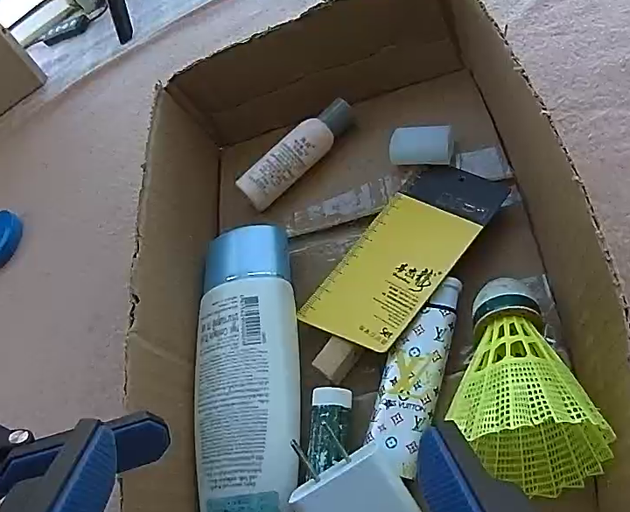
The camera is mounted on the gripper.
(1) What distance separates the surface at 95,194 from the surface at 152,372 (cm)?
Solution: Approximately 20.0 cm.
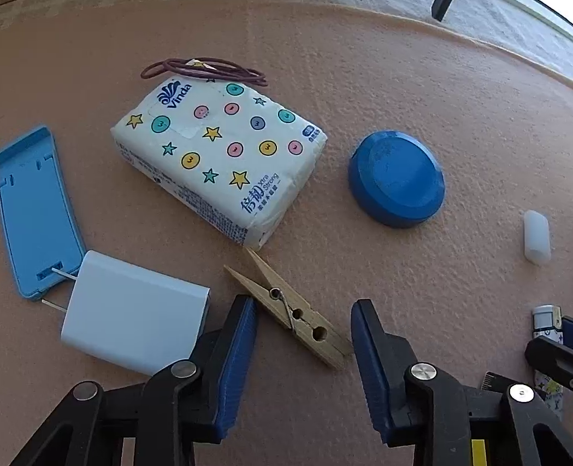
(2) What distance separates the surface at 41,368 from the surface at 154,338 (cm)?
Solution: Approximately 6.3 cm.
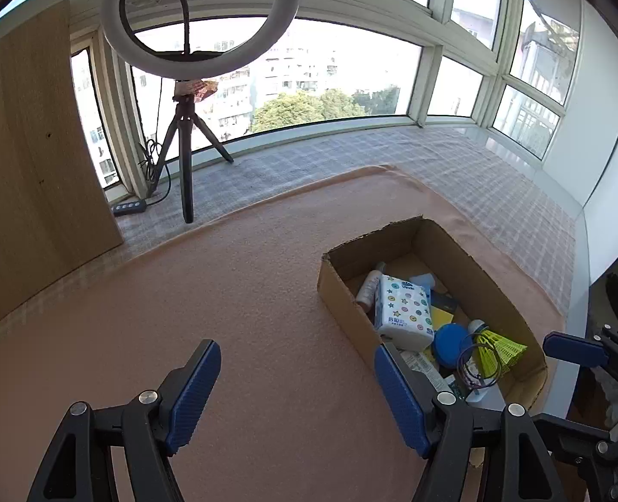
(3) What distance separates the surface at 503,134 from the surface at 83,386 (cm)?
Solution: Approximately 187.5 cm.
